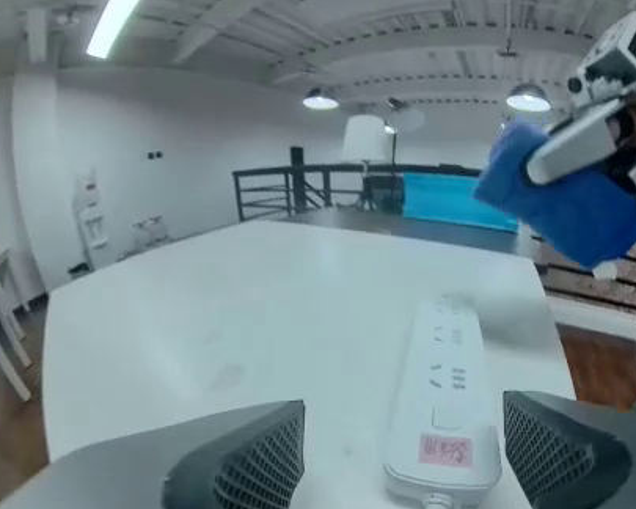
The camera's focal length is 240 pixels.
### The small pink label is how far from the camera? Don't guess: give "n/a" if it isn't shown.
roughly 0.08 m

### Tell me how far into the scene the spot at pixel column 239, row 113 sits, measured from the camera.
roughly 3.71 m

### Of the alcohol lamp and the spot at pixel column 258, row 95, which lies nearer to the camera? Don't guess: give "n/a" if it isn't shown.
n/a

